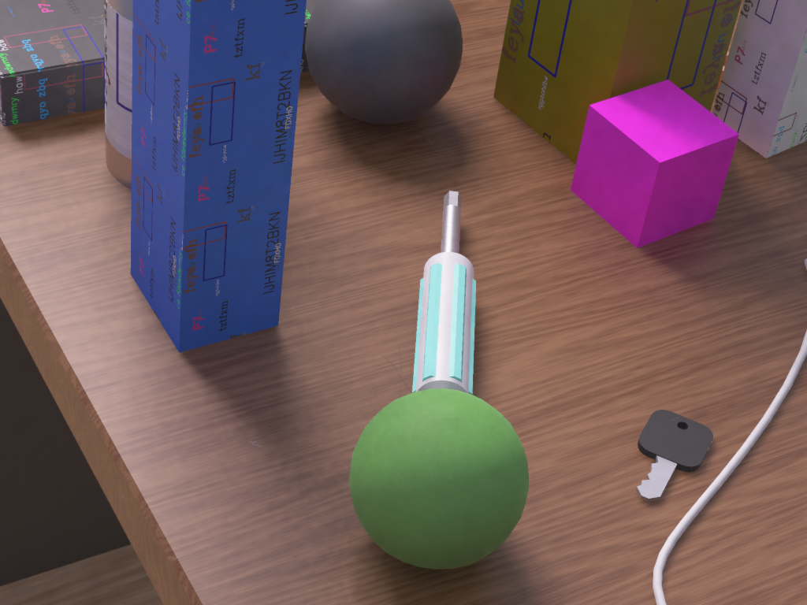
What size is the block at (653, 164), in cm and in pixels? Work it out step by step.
Real size ≈ 6.9 cm
Edges: (588, 113), (715, 212)
Apparent size = √((715 − 588)² + (212 − 113)²) = 161 px
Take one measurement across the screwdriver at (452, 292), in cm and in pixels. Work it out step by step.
Real size ≈ 2.1 cm
Edges: (419, 291), (475, 293)
Apparent size = √((475 − 419)² + (293 − 291)²) = 56 px
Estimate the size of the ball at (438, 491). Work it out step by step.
Real size ≈ 5.6 cm
Edges: (438, 388), (438, 569)
Apparent size = 569 − 388 = 181 px
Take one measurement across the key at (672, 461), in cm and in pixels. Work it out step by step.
Real size ≈ 2.1 cm
Edges: (638, 444), (691, 471)
Apparent size = √((691 − 638)² + (471 − 444)²) = 59 px
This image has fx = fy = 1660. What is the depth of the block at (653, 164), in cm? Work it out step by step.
Distance = focal length × real size ÷ apparent size = 1660 × 6.9 ÷ 161 = 71.1 cm
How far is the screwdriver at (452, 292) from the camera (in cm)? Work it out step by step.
Distance = focal length × real size ÷ apparent size = 1660 × 2.1 ÷ 56 = 62.2 cm
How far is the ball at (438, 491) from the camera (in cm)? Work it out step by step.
Distance = focal length × real size ÷ apparent size = 1660 × 5.6 ÷ 181 = 51.4 cm
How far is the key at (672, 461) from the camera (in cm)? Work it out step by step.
Distance = focal length × real size ÷ apparent size = 1660 × 2.1 ÷ 59 = 59.1 cm
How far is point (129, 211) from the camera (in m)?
0.653
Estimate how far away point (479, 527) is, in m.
0.502
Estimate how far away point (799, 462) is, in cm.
59.0
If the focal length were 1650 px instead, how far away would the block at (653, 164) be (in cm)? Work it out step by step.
Distance = focal length × real size ÷ apparent size = 1650 × 6.9 ÷ 161 = 70.7 cm
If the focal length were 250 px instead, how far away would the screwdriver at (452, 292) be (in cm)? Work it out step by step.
Distance = focal length × real size ÷ apparent size = 250 × 2.1 ÷ 56 = 9.4 cm
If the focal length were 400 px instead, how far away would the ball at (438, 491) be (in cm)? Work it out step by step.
Distance = focal length × real size ÷ apparent size = 400 × 5.6 ÷ 181 = 12.4 cm
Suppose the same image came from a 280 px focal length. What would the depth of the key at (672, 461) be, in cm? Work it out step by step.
Distance = focal length × real size ÷ apparent size = 280 × 2.1 ÷ 59 = 10.0 cm
